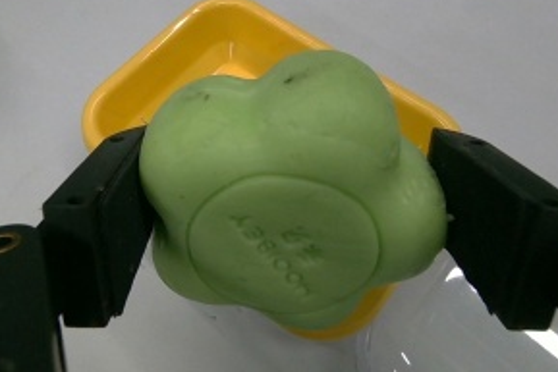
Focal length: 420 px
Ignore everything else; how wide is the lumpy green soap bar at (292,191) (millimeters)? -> 57
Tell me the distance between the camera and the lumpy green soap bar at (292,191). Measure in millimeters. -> 71
